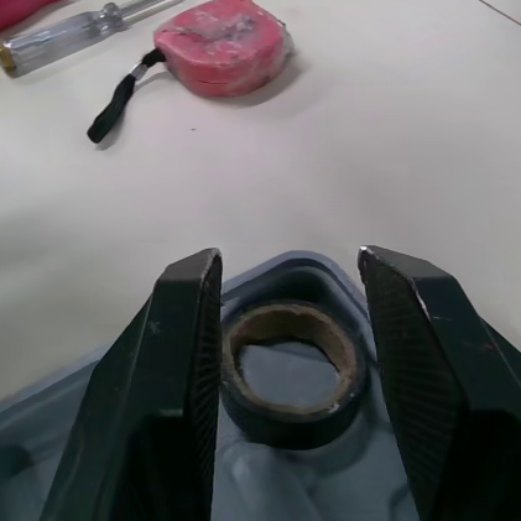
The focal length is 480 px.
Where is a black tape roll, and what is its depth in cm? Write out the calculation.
Pixel: (282, 427)
Edge pixels: (294, 303), (294, 448)
Size in the image = 448 − 303 = 145 px
Actual size ≈ 4.0 cm
Distance from the camera = focal length × actual size / size in the image = 480 × 4.0 / 145 = 13.2 cm
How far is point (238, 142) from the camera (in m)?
0.211
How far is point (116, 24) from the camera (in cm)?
27.3
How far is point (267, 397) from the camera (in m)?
0.134
